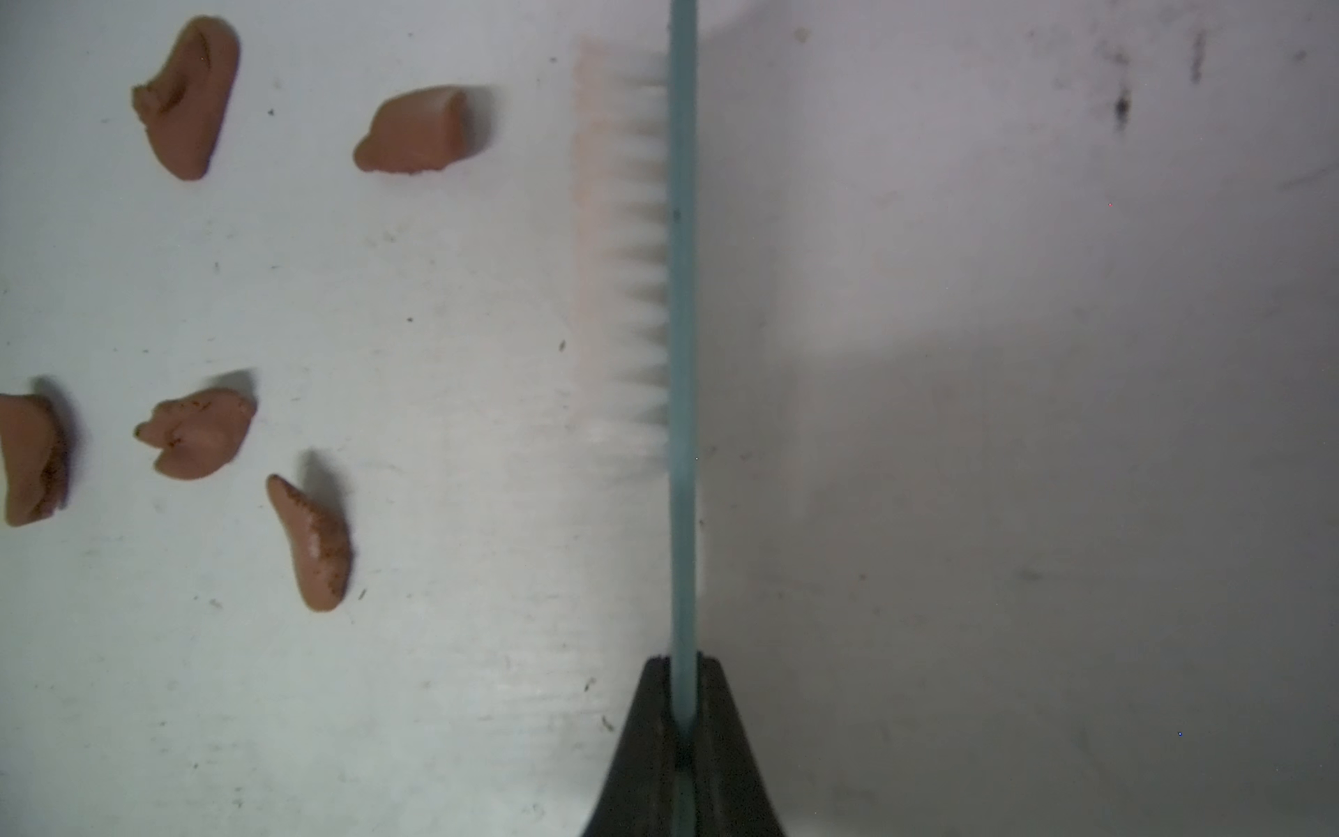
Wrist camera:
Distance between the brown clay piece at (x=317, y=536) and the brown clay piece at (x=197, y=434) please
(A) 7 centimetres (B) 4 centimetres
(B)
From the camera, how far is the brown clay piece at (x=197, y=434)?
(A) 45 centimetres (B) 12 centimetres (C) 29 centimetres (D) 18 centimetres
(B)
